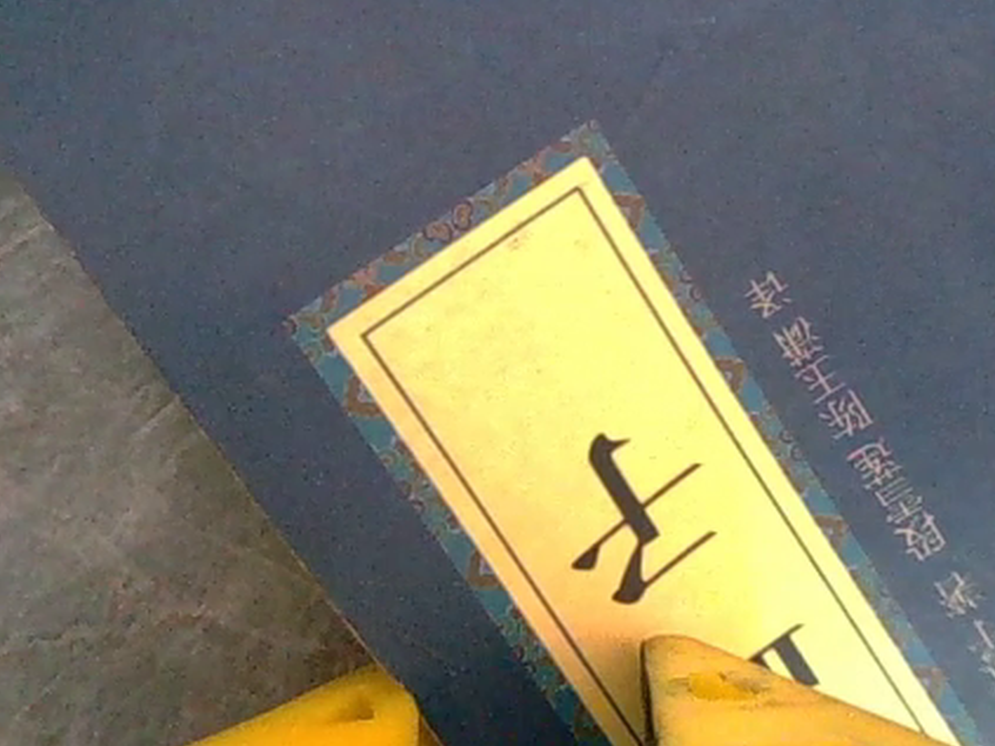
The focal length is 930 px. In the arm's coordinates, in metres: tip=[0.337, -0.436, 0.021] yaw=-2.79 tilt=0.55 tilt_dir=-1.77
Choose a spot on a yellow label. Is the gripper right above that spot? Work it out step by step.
Yellow label: pixel (532, 417)
Spot straight below the gripper: (555, 690)
Error right in the image ≈ -0.005 m
Error up in the image ≈ 0.028 m
Image right, in the arm's axes = (cos(yaw), sin(yaw)) = (cos(-2.79), sin(-2.79)) = (-0.939, -0.344)
Image up, in the arm's axes = (-sin(yaw), cos(yaw)) = (0.344, -0.939)
Move = error right × image right + error up × image up = -0.005 × (-0.939, -0.344) + 0.028 × (0.344, -0.939) = (0.014, -0.025) m
Goal = tip + move = (0.337, -0.436) + (0.014, -0.025) = (0.351, -0.461) m
Distance to move = √(0.014² + (-0.025)²) = 0.029 m
Lined up (within 0.02 m)? 0.029 ≥ 0.02, so no
